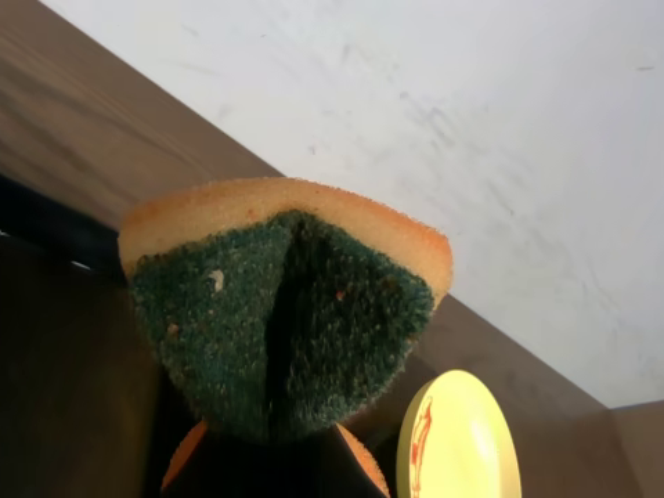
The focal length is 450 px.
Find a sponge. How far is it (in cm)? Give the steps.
Location: (289, 278)
Edges: (264, 179), (332, 423)
Apparent span = √((332 - 264)² + (423 - 179)²) = 253 px
Physical span ≈ 3.8 cm
Distance from the camera = focal length × physical span / apparent span = 450 × 3.8 / 253 = 6.8 cm
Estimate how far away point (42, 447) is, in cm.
21.0
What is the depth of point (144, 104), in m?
0.370
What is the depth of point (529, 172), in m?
0.446
